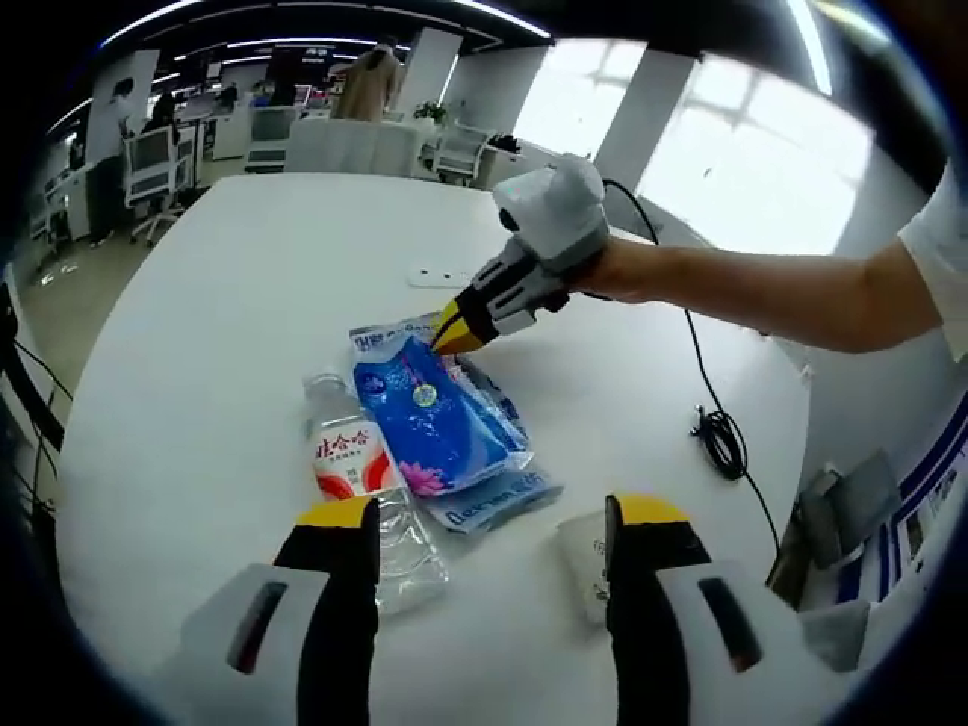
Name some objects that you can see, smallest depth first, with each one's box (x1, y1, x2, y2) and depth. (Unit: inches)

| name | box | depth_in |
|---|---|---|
| clear plastic water bottle | [304, 372, 399, 499] | 6.3 |
| light blue plastic packet | [419, 463, 564, 535] | 7.7 |
| white power socket panel | [408, 266, 472, 289] | 16.9 |
| green potted plant | [413, 101, 448, 126] | 101.3 |
| white office chair | [431, 123, 492, 185] | 106.4 |

